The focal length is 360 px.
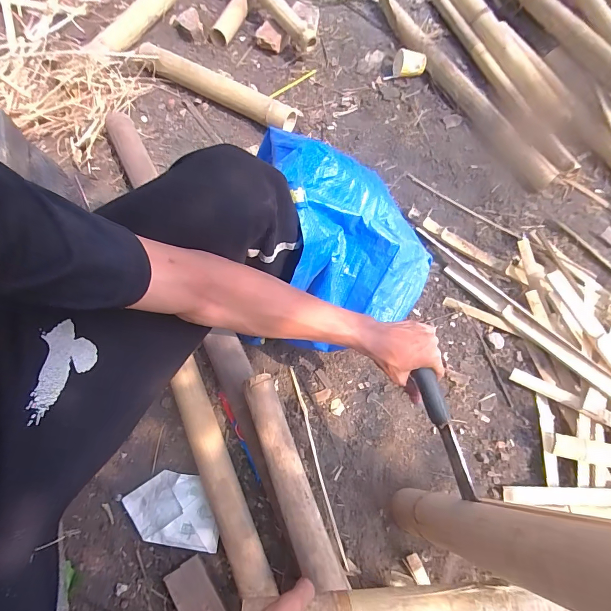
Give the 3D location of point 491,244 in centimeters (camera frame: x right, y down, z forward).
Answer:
(45.4, -14.5, 92.7)

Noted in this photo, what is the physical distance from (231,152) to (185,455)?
1.892ft

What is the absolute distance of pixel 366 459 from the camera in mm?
726

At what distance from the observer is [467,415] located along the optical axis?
2.538 feet

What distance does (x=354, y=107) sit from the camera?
3.600ft

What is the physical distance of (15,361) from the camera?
0.324m

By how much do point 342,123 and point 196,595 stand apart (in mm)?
1159

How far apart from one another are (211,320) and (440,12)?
55.11 inches

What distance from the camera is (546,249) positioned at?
0.917 meters

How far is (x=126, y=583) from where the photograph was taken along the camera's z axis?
0.602 m

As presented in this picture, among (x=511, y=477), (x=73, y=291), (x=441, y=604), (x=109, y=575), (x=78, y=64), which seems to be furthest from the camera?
(x=78, y=64)

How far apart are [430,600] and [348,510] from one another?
0.299 m

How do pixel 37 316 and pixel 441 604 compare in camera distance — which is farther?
pixel 441 604

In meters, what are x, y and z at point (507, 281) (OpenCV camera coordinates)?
(0.468, -0.052, 0.877)

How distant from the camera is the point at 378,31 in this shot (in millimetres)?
1228

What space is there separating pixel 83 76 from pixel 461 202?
42.23 inches

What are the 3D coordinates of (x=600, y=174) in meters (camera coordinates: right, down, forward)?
(0.755, -0.331, 1.005)

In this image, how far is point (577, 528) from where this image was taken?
1.048ft

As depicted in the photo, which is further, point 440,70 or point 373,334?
point 440,70

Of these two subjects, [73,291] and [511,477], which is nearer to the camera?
[73,291]

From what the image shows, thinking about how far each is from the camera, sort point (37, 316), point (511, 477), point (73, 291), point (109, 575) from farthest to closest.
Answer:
point (511, 477), point (109, 575), point (37, 316), point (73, 291)

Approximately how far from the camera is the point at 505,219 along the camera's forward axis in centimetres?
95.7

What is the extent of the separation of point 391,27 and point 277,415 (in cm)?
124.6
